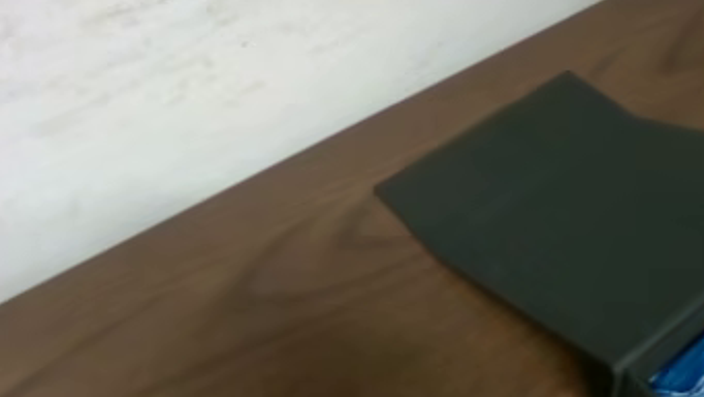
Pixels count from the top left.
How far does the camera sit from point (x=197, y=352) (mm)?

The camera is 459 mm from point (x=197, y=352).

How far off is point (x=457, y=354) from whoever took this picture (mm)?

Depth: 417 mm.

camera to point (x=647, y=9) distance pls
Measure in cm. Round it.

60 cm or so.

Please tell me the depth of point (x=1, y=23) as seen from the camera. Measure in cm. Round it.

The camera is 42 cm from point (x=1, y=23).

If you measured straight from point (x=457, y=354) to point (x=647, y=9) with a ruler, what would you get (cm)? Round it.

Around 39 cm, point to point.

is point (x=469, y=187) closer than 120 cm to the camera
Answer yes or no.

Yes

